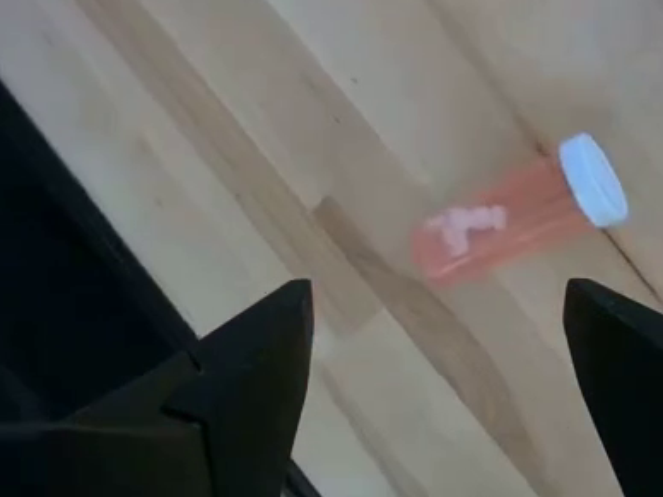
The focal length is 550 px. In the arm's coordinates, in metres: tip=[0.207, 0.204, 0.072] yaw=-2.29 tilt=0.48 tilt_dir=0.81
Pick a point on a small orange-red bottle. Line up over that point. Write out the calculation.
Small orange-red bottle: pixel (557, 198)
Going straight down, the gripper lands at: (544, 203)
Offset right in the picture: about 0.004 m
Offset up in the picture: about 0.002 m
Picture right, in the arm's axes = (cos(yaw), sin(yaw)) = (cos(-2.29), sin(-2.29)) = (-0.659, -0.752)
Picture up, in the arm's axes = (-sin(yaw), cos(yaw)) = (0.752, -0.659)
Move = offset right * picture right + offset up * picture up = 0.004 * (-0.659, -0.752) + 0.002 * (0.752, -0.659) = (-0.001, -0.004) m
New position = tip + move = (0.207, 0.204) + (-0.001, -0.004) = (0.206, 0.200) m
Distance to move = sqrt((-0.001)^2 + (-0.004)^2) = 0.004 m
Lined up to begin with (within 0.02 m)? 0.004 < 0.02, so yes
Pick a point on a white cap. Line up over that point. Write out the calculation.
White cap: pixel (586, 168)
Going straight down, the gripper lands at: (544, 203)
Offset right in the picture: about 0.012 m
Offset up in the picture: about 0.015 m
Picture right, in the arm's axes = (cos(yaw), sin(yaw)) = (cos(-2.29), sin(-2.29)) = (-0.659, -0.752)
Picture up, in the arm's axes = (-sin(yaw), cos(yaw)) = (0.752, -0.659)
Move = offset right * picture right + offset up * picture up = 0.012 * (-0.659, -0.752) + 0.015 * (0.752, -0.659) = (0.003, -0.019) m
New position = tip + move = (0.207, 0.204) + (0.003, -0.019) = (0.210, 0.185) m
Distance to move = sqrt(0.003^2 + (-0.019)^2) = 0.019 m
Lined up to begin with (within 0.02 m)? 0.019 < 0.02, so yes
